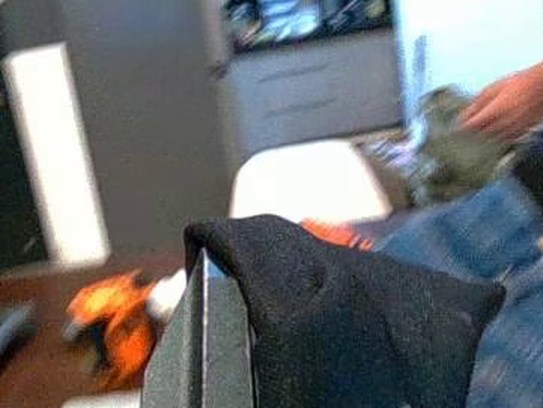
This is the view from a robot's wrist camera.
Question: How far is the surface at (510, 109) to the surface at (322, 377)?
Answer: 827 mm.

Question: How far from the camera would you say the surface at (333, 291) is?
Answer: 89 mm.

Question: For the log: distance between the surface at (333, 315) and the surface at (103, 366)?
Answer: 571 mm.

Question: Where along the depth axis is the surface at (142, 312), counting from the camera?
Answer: 602 mm.

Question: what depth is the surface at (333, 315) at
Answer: 84 mm.

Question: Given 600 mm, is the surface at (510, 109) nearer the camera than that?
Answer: No.

